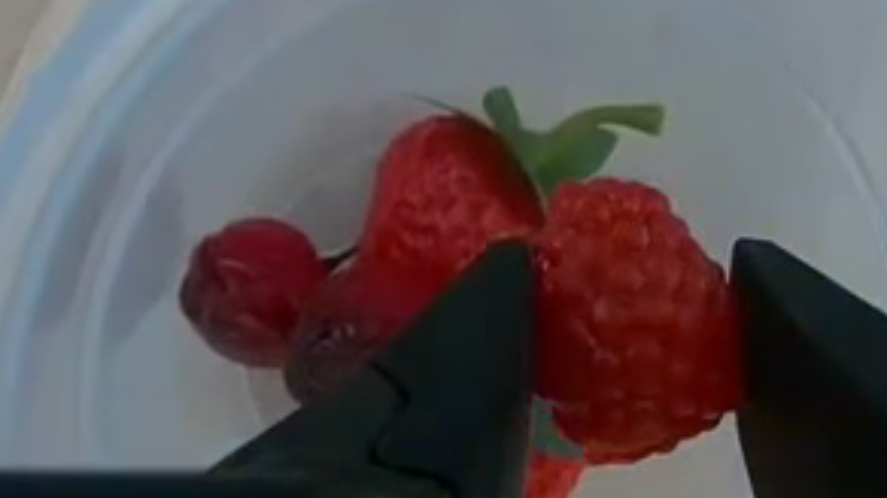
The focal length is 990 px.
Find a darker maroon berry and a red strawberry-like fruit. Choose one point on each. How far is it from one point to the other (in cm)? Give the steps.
Darker maroon berry: at (247, 286), depth ≈ 13.2 cm
Red strawberry-like fruit: at (448, 195), depth ≈ 12.8 cm
Difference across the image ≈ 3.0 cm
Depth difference = 13.2 - 12.8 = 0.4 cm
Distance = sqrt(difference across the image^2 + depth difference^2) = sqrt(3.0^2 + 0.4^2) = 3.0 cm
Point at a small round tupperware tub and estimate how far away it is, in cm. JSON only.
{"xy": [748, 110], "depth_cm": 18.3}
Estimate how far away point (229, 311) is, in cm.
13.2
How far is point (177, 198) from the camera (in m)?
0.151
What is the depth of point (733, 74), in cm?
18.2
